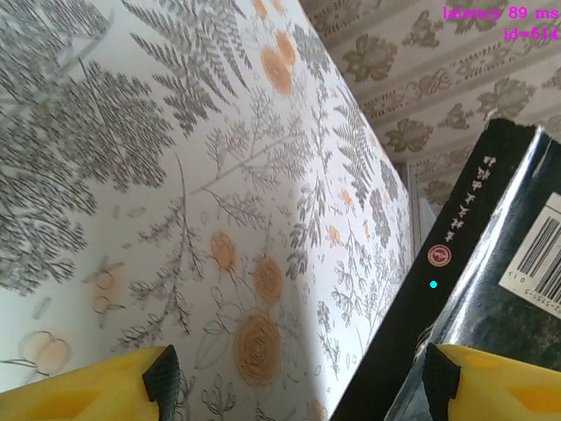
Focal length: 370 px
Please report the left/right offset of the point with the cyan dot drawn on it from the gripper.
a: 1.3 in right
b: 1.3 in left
a
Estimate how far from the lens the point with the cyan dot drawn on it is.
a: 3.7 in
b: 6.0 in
a
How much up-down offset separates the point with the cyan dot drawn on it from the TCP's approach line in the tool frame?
0.7 in up.
